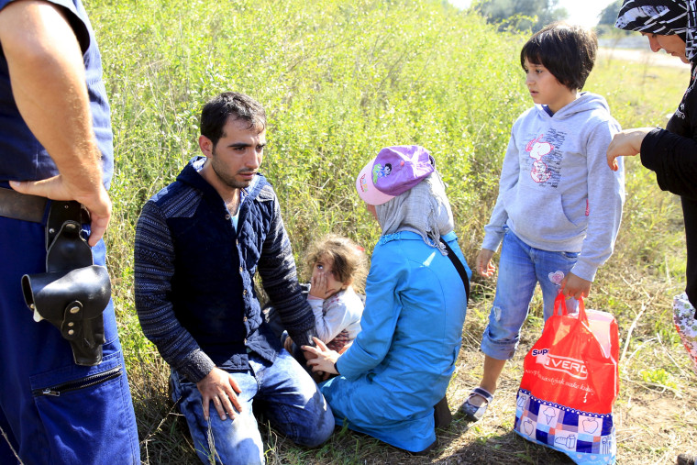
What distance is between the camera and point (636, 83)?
13.4 metres

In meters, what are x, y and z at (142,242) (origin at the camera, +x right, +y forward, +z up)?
(-0.88, 2.56, -0.04)

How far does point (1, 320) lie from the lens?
5.91 feet

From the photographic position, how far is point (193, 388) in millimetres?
2736

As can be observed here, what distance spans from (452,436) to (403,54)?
4.65 m

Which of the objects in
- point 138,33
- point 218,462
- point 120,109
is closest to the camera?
point 218,462

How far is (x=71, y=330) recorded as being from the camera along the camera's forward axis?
1761 millimetres

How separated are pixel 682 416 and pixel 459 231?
1957 millimetres

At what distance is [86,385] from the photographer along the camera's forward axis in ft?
6.05

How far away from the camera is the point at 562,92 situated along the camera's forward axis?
2.77 metres

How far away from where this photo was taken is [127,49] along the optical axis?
14.7 feet

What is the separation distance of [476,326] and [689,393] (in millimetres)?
1277

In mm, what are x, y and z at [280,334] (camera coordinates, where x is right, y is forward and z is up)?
(-387, 3393, -577)

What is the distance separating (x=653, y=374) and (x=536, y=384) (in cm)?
124

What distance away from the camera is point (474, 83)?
617cm

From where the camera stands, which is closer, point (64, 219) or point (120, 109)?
point (64, 219)

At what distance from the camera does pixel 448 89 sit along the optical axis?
6250 millimetres

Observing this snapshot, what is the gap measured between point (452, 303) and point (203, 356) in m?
1.14

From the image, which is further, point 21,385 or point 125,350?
point 125,350

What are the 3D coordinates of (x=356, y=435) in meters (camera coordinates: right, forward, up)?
(0.04, 3.00, -1.02)

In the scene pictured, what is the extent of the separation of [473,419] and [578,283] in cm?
95

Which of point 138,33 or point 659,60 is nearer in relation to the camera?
point 138,33

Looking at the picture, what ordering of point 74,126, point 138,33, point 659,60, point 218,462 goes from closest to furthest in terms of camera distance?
point 74,126, point 218,462, point 138,33, point 659,60
